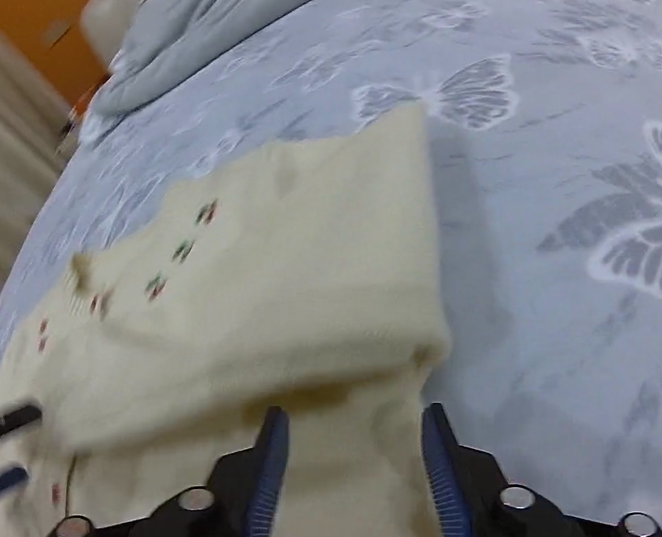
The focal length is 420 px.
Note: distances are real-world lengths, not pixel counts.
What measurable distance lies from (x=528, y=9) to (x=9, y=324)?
0.786 metres

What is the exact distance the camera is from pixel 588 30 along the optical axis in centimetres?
25.6

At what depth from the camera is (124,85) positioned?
798 millimetres

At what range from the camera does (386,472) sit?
14.0 centimetres

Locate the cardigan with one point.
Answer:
(283, 279)

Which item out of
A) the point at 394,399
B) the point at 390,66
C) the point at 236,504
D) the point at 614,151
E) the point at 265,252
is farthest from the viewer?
the point at 390,66

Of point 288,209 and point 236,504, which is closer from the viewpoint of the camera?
point 236,504

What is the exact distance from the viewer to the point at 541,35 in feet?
0.903

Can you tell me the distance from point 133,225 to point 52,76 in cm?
206.9

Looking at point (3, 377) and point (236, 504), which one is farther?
point (3, 377)

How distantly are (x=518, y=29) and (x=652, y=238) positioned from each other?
0.248m

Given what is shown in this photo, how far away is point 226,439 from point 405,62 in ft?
1.071

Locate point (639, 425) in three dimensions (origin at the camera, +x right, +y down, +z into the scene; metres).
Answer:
(0.105, 0.051, 0.108)

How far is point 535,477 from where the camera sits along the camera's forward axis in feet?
0.387

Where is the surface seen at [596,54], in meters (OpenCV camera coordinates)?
(0.185, -0.160, 0.232)

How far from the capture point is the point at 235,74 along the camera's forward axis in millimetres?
587

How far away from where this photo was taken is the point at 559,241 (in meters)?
0.167

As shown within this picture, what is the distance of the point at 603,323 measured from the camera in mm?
136
